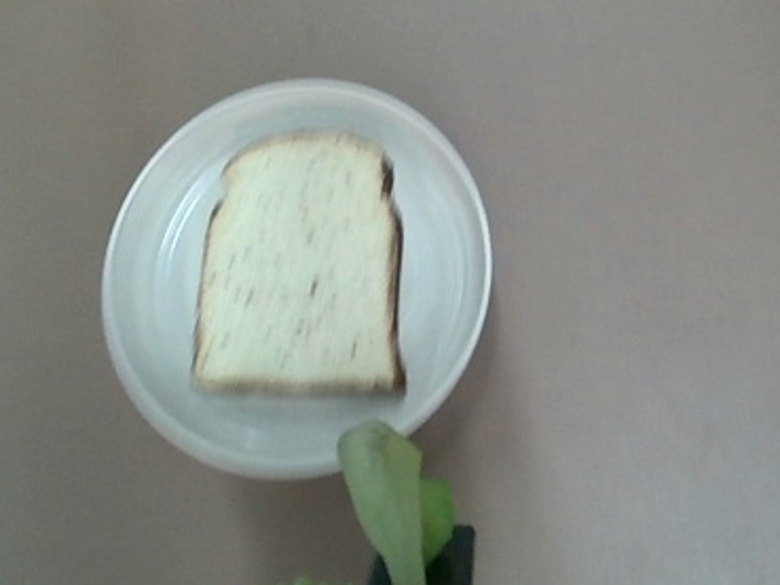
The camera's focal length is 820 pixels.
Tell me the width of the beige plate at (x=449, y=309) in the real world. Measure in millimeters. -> Best guess: 198 millimeters.
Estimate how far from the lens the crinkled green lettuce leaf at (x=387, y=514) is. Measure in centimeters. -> Depth: 15.2 centimeters.
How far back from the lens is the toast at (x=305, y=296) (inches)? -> Somewhere near 16.2 inches.
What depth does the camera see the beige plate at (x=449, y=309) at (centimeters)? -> The camera is 41.0 centimeters from the beige plate at (x=449, y=309).
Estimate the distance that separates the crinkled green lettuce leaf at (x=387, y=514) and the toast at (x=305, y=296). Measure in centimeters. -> approx 27.2 centimeters
